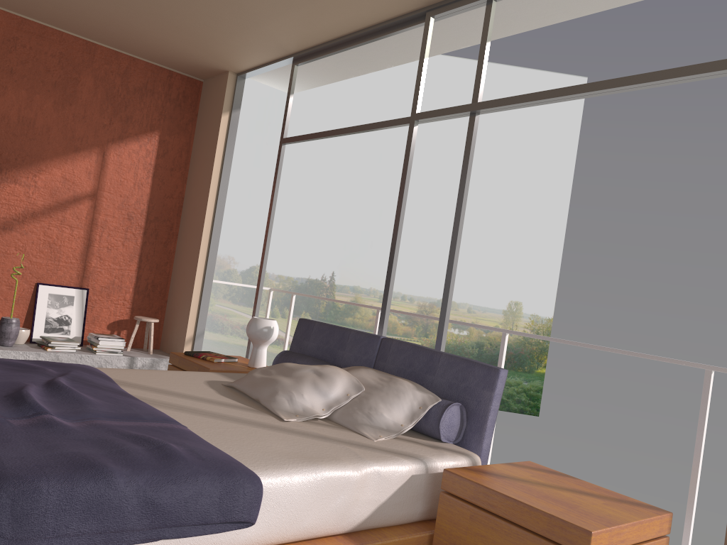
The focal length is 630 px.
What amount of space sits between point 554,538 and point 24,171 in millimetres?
5475

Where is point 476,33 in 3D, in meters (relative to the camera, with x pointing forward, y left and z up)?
(4.55, -0.81, 1.73)

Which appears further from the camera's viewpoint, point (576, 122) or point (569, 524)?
point (576, 122)

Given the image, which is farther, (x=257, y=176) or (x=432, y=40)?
(x=257, y=176)

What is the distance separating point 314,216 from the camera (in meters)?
23.2

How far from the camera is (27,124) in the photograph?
567 cm

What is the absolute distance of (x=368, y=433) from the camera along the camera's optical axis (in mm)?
2748

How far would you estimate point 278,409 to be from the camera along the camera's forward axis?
9.50 feet

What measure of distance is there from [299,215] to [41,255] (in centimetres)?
1749

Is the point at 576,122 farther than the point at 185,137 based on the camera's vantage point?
Yes

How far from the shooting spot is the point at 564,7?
3.98 m

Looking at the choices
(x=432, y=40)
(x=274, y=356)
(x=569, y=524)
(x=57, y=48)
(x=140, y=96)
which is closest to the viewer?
(x=569, y=524)

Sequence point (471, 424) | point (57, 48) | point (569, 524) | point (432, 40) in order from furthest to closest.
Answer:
point (57, 48)
point (432, 40)
point (471, 424)
point (569, 524)

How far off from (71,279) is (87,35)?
2288 millimetres

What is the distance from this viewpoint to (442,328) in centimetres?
380

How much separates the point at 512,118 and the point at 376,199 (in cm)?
587

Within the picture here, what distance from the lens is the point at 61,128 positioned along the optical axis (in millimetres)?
5846

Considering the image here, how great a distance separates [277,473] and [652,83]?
2445mm

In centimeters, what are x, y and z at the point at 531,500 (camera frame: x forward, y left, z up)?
(217, -58, -79)

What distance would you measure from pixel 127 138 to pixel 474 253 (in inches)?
714

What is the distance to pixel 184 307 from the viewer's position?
627 cm

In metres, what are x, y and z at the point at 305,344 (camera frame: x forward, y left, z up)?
(4.03, 0.37, -0.46)

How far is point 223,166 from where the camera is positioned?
625cm
